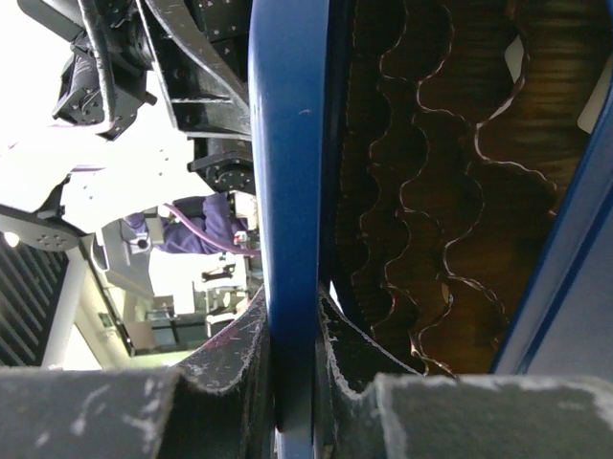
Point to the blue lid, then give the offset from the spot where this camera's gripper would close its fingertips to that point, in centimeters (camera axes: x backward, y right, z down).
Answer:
(288, 143), offset (7.7, 0.1, -3.6)

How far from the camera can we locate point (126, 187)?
50.5 cm

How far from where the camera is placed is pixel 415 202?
18.2cm

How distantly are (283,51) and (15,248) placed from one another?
440.2 cm

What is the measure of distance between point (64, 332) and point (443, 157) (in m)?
4.772

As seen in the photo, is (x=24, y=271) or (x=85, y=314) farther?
(x=85, y=314)

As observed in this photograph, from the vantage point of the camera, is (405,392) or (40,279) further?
(40,279)

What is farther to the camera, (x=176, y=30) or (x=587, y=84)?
(x=176, y=30)

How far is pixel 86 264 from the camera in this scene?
14.458 ft

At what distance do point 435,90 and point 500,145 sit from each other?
0.044m

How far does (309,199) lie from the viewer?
77 mm

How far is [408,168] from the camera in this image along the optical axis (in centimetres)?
19.3

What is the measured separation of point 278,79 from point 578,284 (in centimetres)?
7.0

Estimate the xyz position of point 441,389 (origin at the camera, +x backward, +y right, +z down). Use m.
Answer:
(-0.033, 0.011, 0.013)

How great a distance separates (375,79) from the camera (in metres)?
0.225

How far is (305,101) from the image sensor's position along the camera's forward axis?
6.9 cm

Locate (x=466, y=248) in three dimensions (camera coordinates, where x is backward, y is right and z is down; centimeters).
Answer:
(-14.6, 5.7, 0.7)

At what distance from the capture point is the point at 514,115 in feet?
0.394
